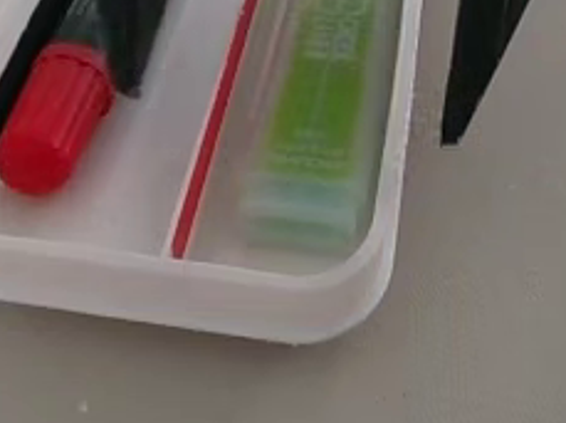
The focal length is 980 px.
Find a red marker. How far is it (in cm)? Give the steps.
Location: (53, 117)
Opposite edges: (30, 70), (108, 109)
Size in the image = √((108 - 30)² + (109 - 70)²) = 87 px
Actual size ≈ 1.8 cm
Depth = focal length × actual size / size in the image = 980 × 1.8 / 87 = 20.3 cm
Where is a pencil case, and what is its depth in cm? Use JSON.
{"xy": [270, 312], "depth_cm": 16.7}
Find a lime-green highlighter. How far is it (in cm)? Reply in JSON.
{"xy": [332, 45], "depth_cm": 20.9}
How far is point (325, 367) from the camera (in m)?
0.18
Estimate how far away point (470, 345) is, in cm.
18.3
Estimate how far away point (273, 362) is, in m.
0.18
